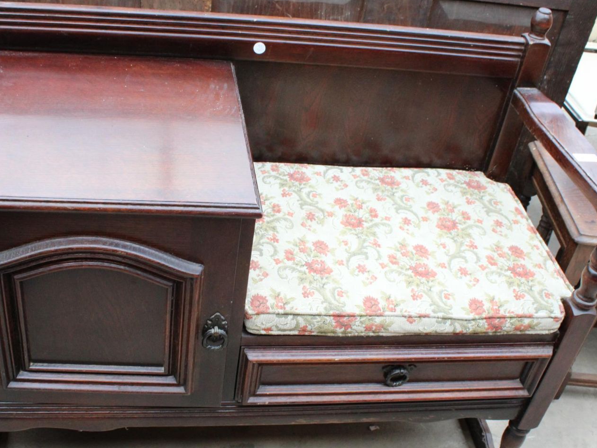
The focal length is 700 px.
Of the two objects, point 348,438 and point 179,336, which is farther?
point 348,438

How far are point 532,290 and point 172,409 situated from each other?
77cm

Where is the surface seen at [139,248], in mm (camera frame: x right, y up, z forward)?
(-258, -40, 1131)

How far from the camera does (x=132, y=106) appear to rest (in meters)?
1.31

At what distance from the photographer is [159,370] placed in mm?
1321

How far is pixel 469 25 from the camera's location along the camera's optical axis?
2.20 metres

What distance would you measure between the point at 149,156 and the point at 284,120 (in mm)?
606

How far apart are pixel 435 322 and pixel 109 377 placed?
63 cm

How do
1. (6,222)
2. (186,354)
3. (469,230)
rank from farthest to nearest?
(469,230) > (186,354) > (6,222)

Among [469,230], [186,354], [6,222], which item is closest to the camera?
[6,222]

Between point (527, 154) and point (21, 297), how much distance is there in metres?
1.81

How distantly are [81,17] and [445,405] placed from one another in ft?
3.66

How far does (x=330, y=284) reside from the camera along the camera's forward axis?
1.36 m

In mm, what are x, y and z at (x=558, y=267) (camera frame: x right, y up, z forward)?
(557, -94, 1528)

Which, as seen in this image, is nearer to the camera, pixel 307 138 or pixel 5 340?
pixel 5 340

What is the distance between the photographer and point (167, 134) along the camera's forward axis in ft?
4.03

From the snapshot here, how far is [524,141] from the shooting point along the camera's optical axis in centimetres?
243

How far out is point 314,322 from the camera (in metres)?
1.31

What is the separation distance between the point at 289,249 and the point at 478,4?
46.4 inches

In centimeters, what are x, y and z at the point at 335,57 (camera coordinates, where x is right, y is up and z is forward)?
(8, 38, 161)

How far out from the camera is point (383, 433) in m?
1.79

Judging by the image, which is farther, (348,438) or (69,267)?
(348,438)

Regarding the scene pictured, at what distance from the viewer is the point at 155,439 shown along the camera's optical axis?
1.67m
